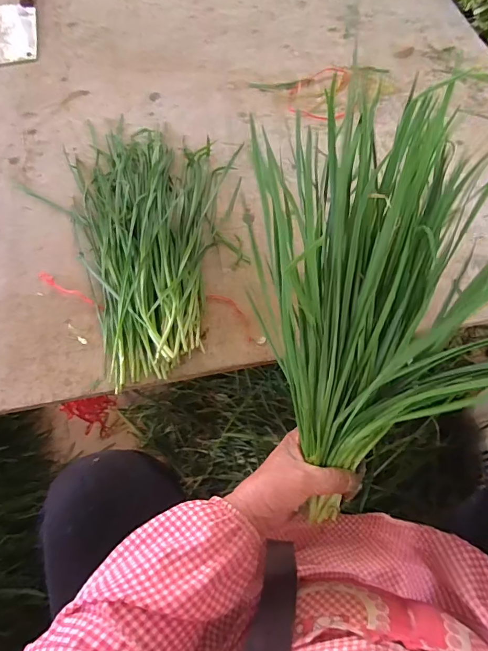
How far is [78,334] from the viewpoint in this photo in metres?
0.510

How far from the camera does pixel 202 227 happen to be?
22.42 inches

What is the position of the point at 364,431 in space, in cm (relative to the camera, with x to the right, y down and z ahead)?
(10.3, 9.1, 34.2)

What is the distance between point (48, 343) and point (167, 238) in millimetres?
203

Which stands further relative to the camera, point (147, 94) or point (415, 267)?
point (147, 94)

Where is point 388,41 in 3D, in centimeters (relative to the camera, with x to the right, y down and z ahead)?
(26.4, -51.6, 76.3)

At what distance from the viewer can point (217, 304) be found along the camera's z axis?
1.725 ft

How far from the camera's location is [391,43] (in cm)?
75.8

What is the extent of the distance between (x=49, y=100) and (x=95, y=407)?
538 mm

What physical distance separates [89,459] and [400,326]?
1.036 ft

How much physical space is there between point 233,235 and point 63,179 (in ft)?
0.932

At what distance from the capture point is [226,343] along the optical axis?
1.637 ft

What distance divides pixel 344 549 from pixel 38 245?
57.4 cm

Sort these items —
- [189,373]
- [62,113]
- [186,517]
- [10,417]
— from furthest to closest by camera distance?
[10,417] > [62,113] > [189,373] > [186,517]

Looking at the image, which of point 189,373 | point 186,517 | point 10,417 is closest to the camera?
point 186,517

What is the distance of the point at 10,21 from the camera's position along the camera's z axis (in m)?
0.810

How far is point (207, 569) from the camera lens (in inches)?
12.31

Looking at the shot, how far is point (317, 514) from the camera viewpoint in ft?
1.179

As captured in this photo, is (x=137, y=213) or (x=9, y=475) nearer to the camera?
(x=137, y=213)

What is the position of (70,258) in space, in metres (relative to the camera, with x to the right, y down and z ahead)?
(-0.236, -0.089, 0.554)

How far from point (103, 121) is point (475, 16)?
2.294 feet

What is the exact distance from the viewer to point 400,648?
0.859ft

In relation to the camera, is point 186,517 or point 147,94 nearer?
point 186,517
